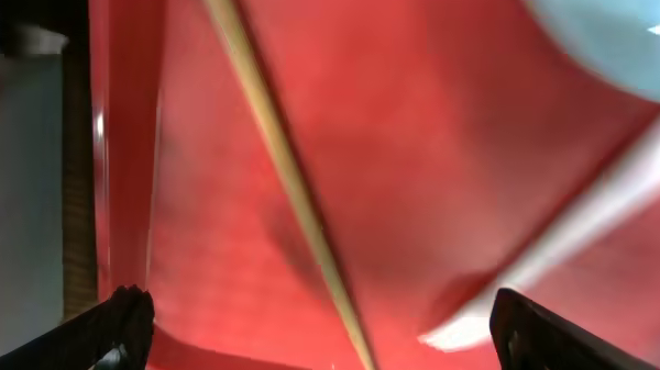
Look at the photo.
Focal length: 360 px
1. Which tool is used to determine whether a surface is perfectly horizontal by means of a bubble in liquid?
A spirit level
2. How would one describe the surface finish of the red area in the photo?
The red surface appears smooth and somewhat glossy, with soft reflections of light.
3. What is the depth value of the point at (538,22)? Measure in millimeters. A rough figure will do. Don't use digits.
One hundred thirteen millimetres.
4. From the camera, how far is the point at (504,337)? Measure in millimeters. A rough figure will do. Don't use digits.
Ninety millimetres.
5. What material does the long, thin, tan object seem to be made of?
Wood or bamboo
6. Which is closest to the camera between the point at (428,256) and the point at (65,13)?
The point at (65,13).
7. Is the thin wooden stick at (288,181) more remote from the camera than the point at (464,45)? (Y/N)
Y.
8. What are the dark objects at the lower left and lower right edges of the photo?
They appear to be the fingertips of the gripper that carries the camera.
